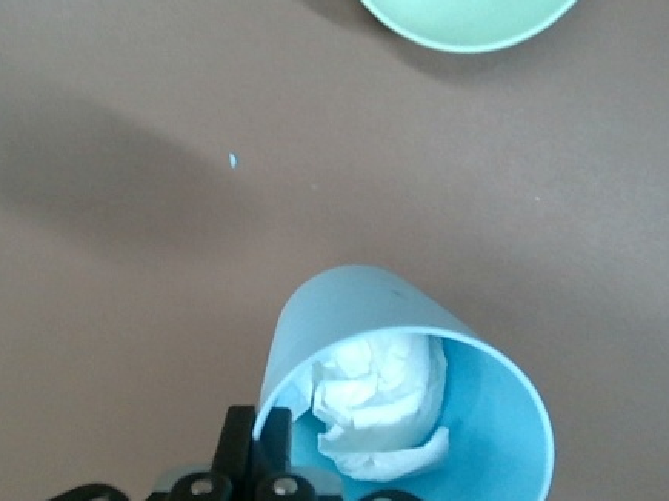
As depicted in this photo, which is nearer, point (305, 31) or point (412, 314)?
point (412, 314)

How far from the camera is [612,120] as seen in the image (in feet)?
1.169

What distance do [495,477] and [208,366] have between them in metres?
0.236

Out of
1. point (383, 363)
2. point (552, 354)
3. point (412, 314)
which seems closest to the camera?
point (412, 314)

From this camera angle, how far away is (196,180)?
33.7 cm

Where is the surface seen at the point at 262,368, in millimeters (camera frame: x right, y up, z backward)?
(-46, -74, -376)

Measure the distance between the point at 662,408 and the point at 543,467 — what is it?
31.8 cm

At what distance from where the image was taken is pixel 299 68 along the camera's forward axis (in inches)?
12.84

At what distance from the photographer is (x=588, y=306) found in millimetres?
390

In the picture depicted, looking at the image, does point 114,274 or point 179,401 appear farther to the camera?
point 179,401

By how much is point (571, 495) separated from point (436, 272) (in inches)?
7.83

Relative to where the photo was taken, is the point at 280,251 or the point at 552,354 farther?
the point at 552,354

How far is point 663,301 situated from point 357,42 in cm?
25.6

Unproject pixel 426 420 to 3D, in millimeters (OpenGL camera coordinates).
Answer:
(30, -56, -201)

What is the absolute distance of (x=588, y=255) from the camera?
1.244ft

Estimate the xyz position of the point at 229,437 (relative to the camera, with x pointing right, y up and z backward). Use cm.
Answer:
(-2.5, -4.5, -14.2)

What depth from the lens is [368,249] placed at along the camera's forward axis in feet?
1.185

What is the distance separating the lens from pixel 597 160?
0.362 metres

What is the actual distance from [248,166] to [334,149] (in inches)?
1.98

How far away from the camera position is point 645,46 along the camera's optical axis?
1.135ft

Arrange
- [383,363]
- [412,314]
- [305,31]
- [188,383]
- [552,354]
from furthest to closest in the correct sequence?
1. [552,354]
2. [188,383]
3. [305,31]
4. [383,363]
5. [412,314]

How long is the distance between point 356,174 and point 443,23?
3.70 inches

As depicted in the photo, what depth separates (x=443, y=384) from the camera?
0.674 feet
